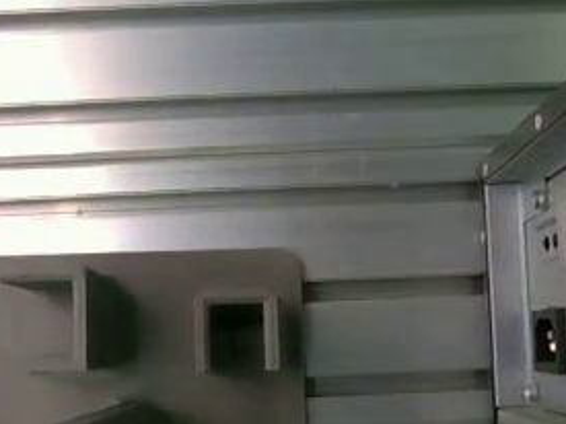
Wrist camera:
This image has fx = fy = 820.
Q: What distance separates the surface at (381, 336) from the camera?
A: About 33.6 cm.
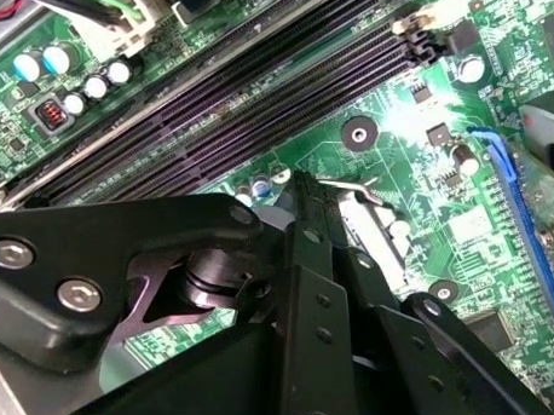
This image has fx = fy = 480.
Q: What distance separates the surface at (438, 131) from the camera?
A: About 15.8 cm.
